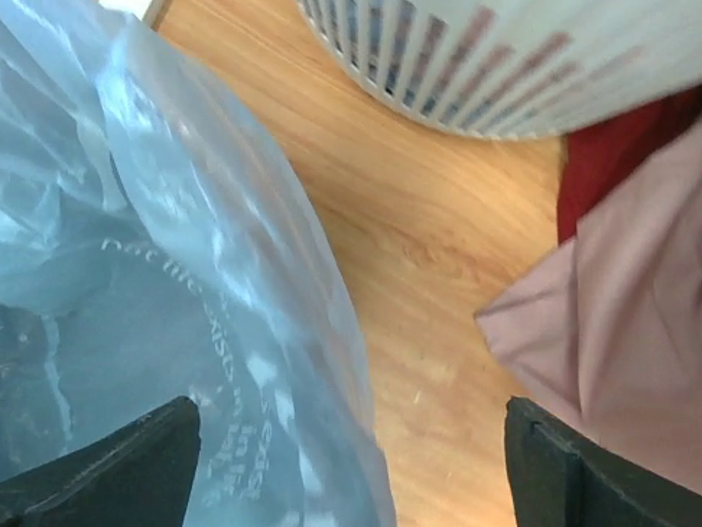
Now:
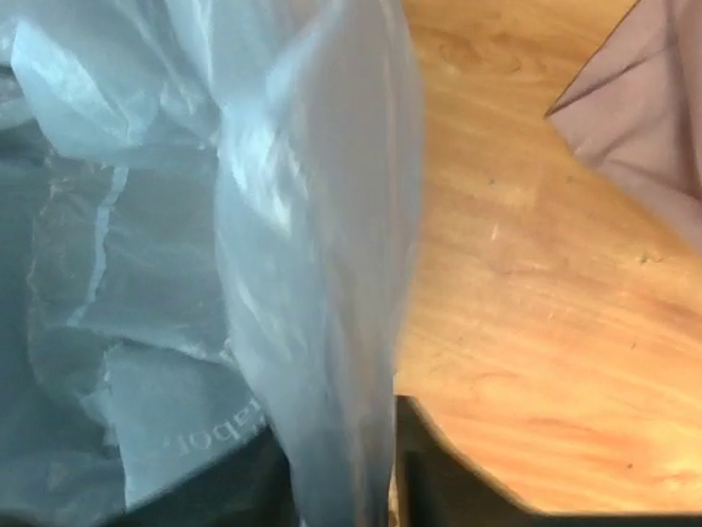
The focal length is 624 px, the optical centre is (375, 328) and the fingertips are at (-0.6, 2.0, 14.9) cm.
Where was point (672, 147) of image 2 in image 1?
[563, 364]
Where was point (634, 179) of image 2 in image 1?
[532, 380]
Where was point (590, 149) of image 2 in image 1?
[502, 349]
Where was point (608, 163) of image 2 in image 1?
[515, 364]
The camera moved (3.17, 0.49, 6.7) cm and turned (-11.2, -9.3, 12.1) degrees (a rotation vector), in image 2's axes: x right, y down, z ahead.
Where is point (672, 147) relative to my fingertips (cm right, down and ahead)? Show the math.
Same point in image 1: (563, 364)
Lens distortion: small
Corrected for the turn = (563, 364) rotated by (11.2, 9.3, -12.1) degrees = (674, 185)
Shift in y = 185 - 147 = 38 px
Pixels from centre = 185 - 328 = -143 px
Depth = (focal length × move down - pixels from centre × move ahead) / shift = (624 × 0.49 - (-143) × 6.7) / 38 = (305.76 - (-958.1)) / 38 = 1263.86 / 38 = 33.3 cm
Right of the camera ≈ 16.0 cm
Down from the camera ≈ -9.7 cm
Offset = (right, down, depth) - fingertips = (16.0, -9.7, 33.3) - (-0.6, 2.0, 14.9) = (16.6, -11.7, 18.4) cm
Between the fingers? no
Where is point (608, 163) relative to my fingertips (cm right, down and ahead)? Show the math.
Same point in image 1: (515, 364)
Lens distortion: small
Corrected for the turn = (515, 364) rotated by (11.2, 9.3, -12.1) degrees = (620, 197)
Shift in y = 197 - 163 = 34 px
Pixels from centre = 197 - 328 = -131 px
Depth = (focal length × move down - pixels from centre × move ahead) / shift = (624 × 0.49 - (-131) × 6.7) / 34 = (305.76 - (-877.7)) / 34 = 1183.46 / 34 = 34.8 cm
Right of the camera = (x - centre x) × depth / focal length = (608 - 375) × 34.8 / 624 = 13.0 cm
Down from the camera = (y - centre y) × depth / focal length = (163 - 328) × 34.8 / 624 = -9.2 cm
Offset = (right, down, depth) - fingertips = (13.0, -9.2, 34.8) - (-0.6, 2.0, 14.9) = (13.6, -11.2, 19.9) cm
Between the fingers? no
